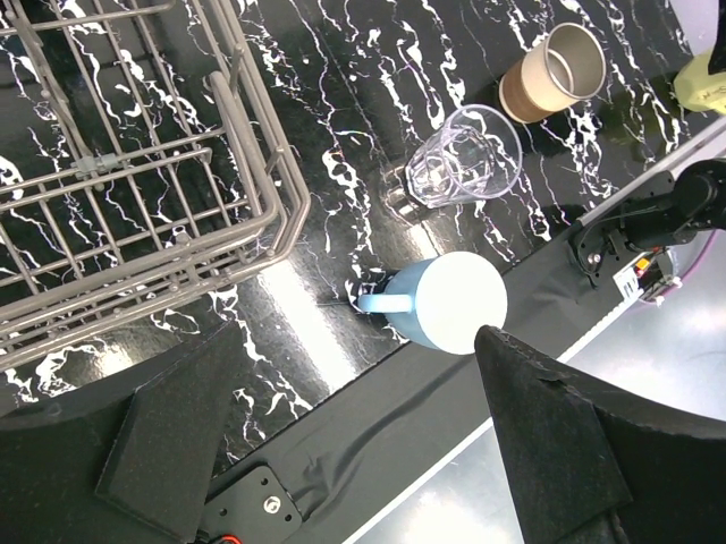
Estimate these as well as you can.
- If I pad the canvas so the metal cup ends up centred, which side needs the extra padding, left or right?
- right
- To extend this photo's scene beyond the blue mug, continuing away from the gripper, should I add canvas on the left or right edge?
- right
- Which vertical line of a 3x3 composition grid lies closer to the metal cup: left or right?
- right
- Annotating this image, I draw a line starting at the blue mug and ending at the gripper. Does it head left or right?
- left
